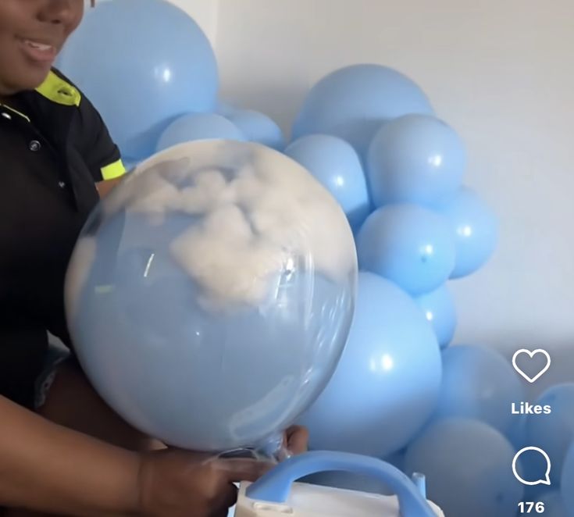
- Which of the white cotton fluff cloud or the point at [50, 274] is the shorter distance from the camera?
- the white cotton fluff cloud
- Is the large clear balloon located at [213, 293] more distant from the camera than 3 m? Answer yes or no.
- no
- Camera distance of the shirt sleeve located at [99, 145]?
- around 2.32 m
